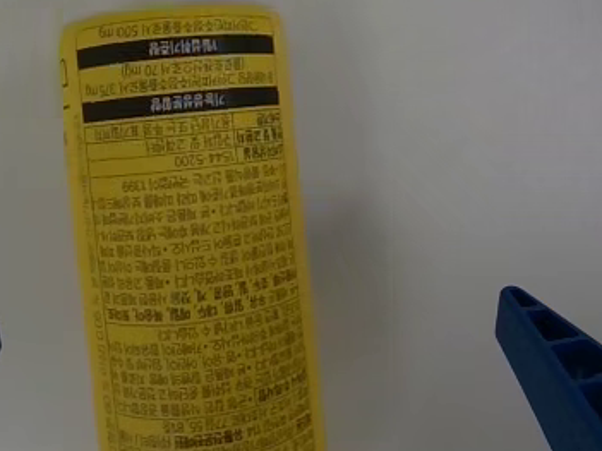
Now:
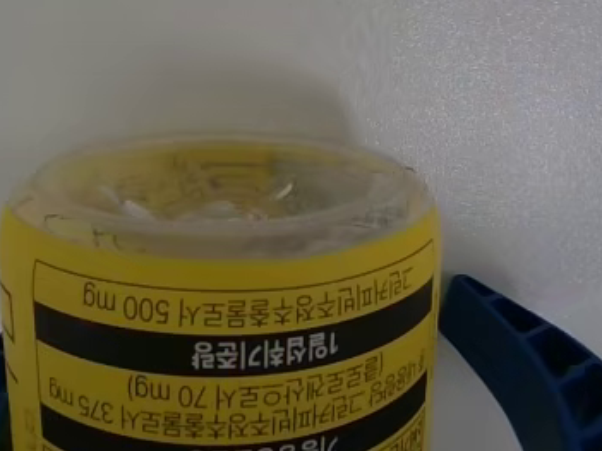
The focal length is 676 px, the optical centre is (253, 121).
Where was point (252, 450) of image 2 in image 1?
[181, 95]
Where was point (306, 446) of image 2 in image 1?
[207, 96]
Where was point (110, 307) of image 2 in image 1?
[111, 35]
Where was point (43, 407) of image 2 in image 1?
[83, 104]
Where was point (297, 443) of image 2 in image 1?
[202, 93]
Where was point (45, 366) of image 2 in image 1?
[83, 80]
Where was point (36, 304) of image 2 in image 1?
[78, 51]
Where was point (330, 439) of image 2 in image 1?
[219, 94]
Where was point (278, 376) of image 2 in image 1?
[189, 58]
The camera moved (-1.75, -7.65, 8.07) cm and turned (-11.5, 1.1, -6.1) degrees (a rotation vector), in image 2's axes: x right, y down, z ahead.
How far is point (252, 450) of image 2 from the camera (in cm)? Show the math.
Match in image 1: (181, 95)
Lens distortion: small
Without the rotation = (181, 95) rotated by (11.5, -1.1, 6.1) degrees = (176, -52)
Disparity in y = -52 - 450 = -502 px
Pixels from centre = -52 - 121 = -173 px
Depth = (focal length * move down - pixels from centre * move ahead) / disparity = (676 * (-7.65) - (-173) * 8.07) / (-502) = (-5171.4 - (-1396.11)) / (-502) = -3775.29 / (-502) = 7.5 cm
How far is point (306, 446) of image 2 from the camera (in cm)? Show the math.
Match in image 1: (207, 96)
Lens distortion: small
Without the rotation = (207, 96) rotated by (11.5, -1.1, 6.1) degrees = (203, -48)
Disparity in y = -48 - 446 = -494 px
Pixels from centre = -48 - 121 = -169 px
Depth = (focal length * move down - pixels from centre * move ahead) / disparity = (676 * (-7.65) - (-169) * 8.07) / (-494) = (-5171.4 - (-1363.83)) / (-494) = -3807.57 / (-494) = 7.7 cm
